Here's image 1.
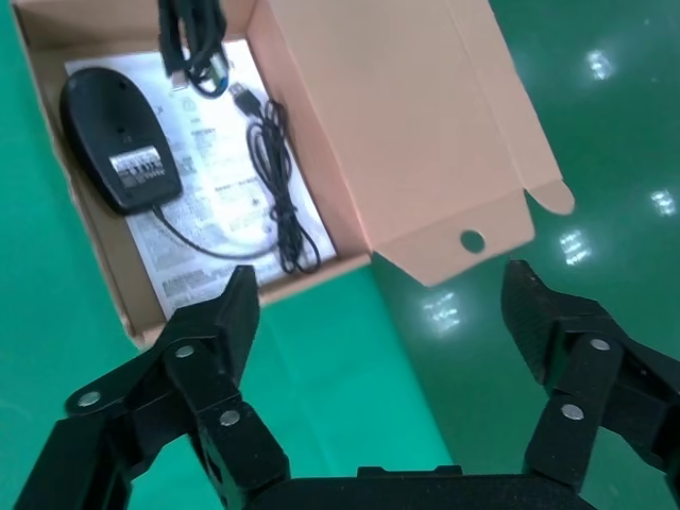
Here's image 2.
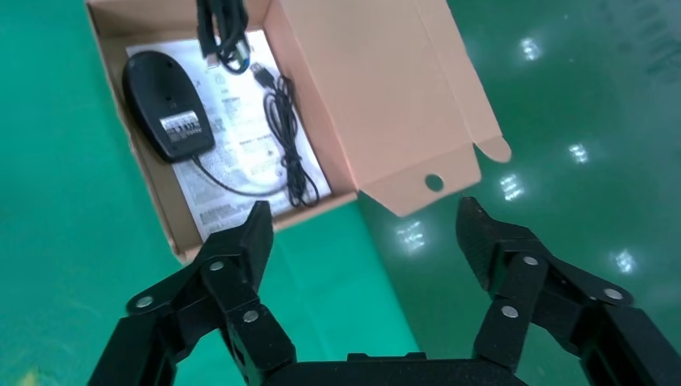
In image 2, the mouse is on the left.
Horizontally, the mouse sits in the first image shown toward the left.
